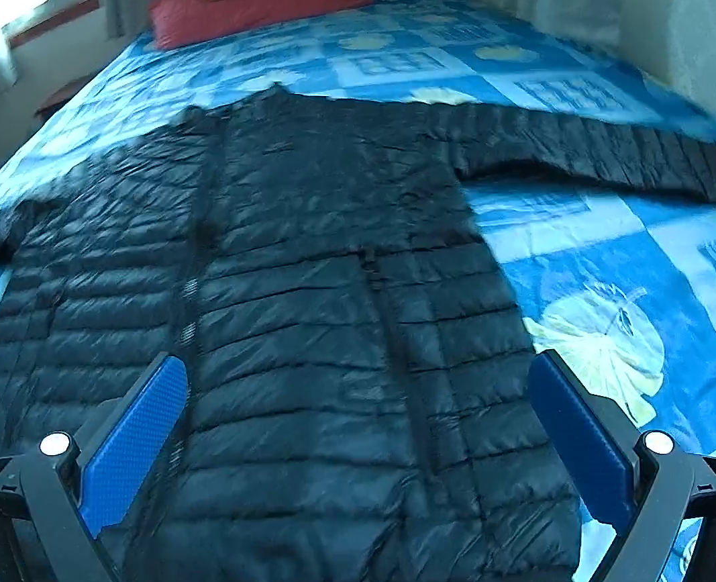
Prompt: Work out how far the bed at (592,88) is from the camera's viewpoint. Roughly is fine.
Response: around 56 centimetres

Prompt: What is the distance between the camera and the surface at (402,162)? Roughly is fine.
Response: around 38 centimetres

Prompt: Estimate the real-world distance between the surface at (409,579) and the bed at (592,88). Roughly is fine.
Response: around 73 centimetres

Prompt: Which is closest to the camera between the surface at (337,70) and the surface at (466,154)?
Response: the surface at (466,154)

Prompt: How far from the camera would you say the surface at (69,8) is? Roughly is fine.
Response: around 126 centimetres

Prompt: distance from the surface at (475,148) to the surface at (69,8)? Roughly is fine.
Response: around 212 centimetres

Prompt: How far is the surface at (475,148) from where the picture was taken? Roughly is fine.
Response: around 38 centimetres

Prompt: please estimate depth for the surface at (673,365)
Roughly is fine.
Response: around 23 centimetres

